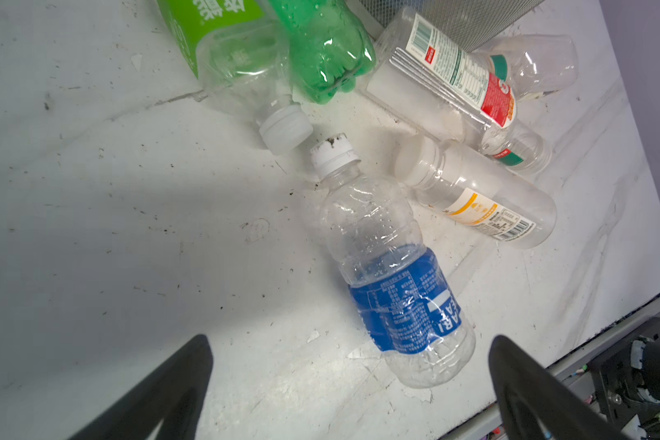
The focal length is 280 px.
Sweeping a ruler's edge top-to-bottom across the picture, which object does it meet first, the blue label at pixel (407, 307) or the white cap at pixel (334, 153)?
the white cap
If someone wrote a plus sign in front of their answer for the length of the white cap at pixel (334, 153) minus the length of the blue label at pixel (407, 307), did they err?
yes
Scanned at equal distance, which of the blue label at pixel (407, 307) or the white cap at pixel (334, 153) would fill fewer pixels of a time-of-flight sensor's image?
the white cap
